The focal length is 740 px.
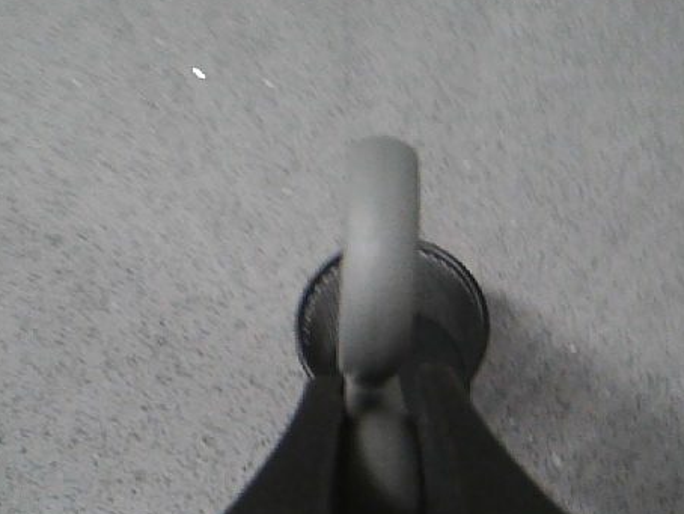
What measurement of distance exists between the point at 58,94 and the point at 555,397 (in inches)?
15.79

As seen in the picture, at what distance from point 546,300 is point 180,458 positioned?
22.7cm

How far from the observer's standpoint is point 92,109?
0.53m

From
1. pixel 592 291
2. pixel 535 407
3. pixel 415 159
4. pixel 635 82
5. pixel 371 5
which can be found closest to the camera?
pixel 415 159

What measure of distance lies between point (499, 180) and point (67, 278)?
281mm

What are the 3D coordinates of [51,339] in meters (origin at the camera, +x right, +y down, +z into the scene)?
(-0.172, 0.049, 0.455)

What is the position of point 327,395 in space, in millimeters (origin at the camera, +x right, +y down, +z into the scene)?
(-2, 19, 105)

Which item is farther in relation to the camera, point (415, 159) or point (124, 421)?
point (124, 421)

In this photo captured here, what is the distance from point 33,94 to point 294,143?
19.8 centimetres

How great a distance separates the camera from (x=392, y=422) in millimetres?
95

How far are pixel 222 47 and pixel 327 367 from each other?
298 millimetres

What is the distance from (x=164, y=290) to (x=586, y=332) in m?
0.26

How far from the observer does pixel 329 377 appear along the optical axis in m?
0.11

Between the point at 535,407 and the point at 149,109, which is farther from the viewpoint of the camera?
the point at 149,109

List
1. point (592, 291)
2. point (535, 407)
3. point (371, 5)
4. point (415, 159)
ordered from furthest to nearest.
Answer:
point (371, 5) > point (592, 291) > point (535, 407) > point (415, 159)

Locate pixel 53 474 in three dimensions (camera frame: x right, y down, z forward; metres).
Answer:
(-0.156, 0.117, 0.418)

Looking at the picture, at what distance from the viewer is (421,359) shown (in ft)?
1.14

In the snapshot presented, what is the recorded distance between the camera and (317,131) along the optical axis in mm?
507

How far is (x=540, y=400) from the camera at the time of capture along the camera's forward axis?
0.41m

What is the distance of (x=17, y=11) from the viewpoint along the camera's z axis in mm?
586

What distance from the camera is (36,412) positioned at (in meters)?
0.44

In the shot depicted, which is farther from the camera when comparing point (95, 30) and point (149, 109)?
point (95, 30)

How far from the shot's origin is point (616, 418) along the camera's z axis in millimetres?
401
